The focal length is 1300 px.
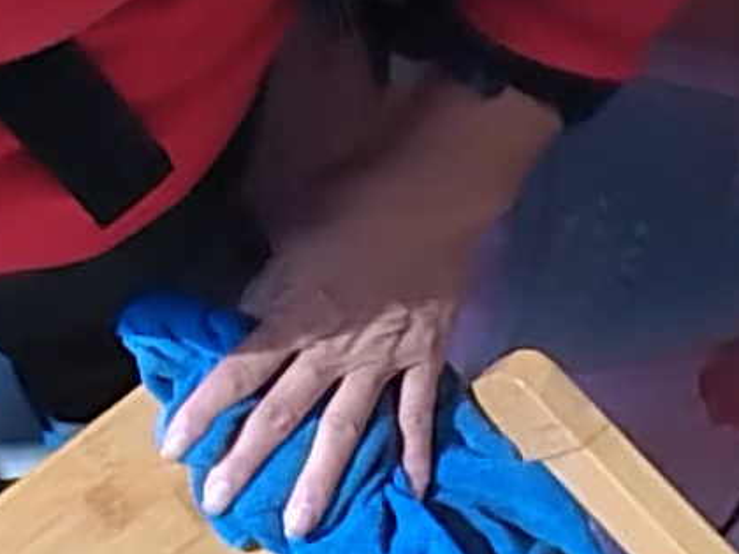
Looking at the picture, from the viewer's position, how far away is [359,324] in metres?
0.533

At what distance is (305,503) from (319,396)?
4.6 centimetres

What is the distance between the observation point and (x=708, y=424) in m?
0.806

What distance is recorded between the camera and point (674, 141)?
889mm

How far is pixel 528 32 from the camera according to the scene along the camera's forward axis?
45.5 cm

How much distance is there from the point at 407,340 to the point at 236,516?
0.103 metres

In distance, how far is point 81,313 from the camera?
69.2 centimetres

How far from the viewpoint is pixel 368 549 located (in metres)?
0.535

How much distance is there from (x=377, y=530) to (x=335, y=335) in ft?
0.272

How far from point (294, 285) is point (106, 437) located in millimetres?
107

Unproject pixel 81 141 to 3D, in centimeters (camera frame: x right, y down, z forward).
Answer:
(-9.0, -4.3, 40.3)

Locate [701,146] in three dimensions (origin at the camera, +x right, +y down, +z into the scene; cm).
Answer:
(21.2, -8.3, 89.5)

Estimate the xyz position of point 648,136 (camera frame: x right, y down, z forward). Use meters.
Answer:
(0.176, -0.089, 0.884)

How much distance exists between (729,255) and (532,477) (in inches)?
12.67

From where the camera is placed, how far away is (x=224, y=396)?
1.771 ft

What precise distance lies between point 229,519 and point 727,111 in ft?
1.695

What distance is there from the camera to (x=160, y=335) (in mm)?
562

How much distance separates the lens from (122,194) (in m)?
0.421
